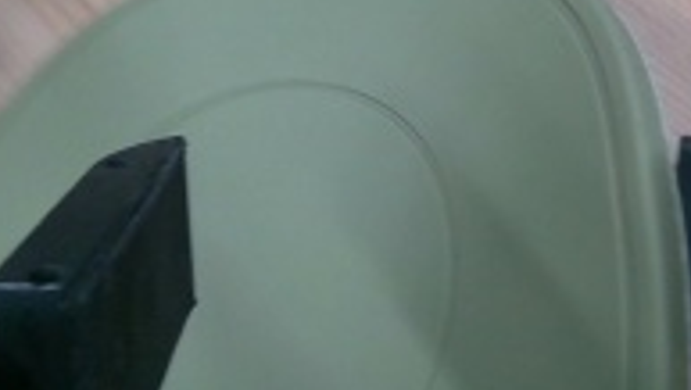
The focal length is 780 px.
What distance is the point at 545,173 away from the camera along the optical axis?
0.12 metres

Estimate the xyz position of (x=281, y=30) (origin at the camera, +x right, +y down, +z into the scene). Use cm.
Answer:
(-1.3, -3.4, 16.1)

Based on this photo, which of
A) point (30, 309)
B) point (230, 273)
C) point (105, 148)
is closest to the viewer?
point (30, 309)

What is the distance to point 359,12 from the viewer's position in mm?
152

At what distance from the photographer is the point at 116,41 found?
0.18 metres

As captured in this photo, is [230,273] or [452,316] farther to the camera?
[230,273]

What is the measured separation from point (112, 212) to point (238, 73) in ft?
0.28

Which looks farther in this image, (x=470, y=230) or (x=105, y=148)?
(x=105, y=148)

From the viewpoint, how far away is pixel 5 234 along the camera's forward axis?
16.9 centimetres

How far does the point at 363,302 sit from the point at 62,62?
0.10 metres

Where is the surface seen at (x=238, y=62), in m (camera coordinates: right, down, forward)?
(-0.022, -0.028, 0.163)

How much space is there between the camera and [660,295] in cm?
9.7

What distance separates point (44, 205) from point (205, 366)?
60 millimetres

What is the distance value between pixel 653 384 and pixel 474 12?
71 mm

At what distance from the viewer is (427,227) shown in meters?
0.12

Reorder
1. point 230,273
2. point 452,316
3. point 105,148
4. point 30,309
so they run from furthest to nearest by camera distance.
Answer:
1. point 105,148
2. point 230,273
3. point 452,316
4. point 30,309

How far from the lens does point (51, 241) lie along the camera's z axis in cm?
7.6

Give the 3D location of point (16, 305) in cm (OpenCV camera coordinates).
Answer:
(-2.8, 0.9, 6.8)

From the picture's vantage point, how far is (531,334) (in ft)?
0.35

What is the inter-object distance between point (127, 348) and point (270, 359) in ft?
0.17

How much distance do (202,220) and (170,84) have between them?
0.111ft

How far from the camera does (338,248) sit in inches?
5.25

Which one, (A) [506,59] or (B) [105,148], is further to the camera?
(B) [105,148]
